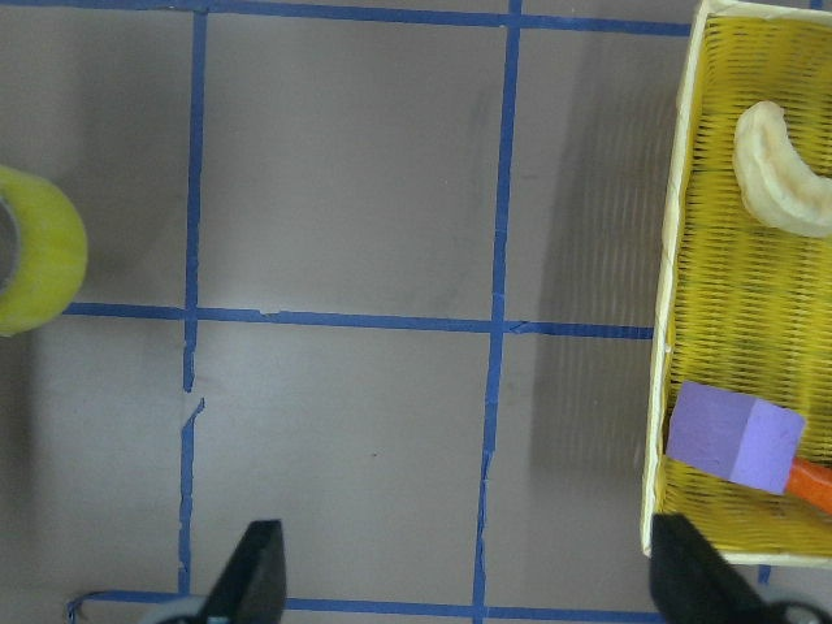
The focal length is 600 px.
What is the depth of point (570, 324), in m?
0.48
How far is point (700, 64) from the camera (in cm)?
41.9
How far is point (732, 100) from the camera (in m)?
0.46
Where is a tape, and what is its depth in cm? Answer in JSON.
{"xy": [42, 228], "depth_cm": 36.8}
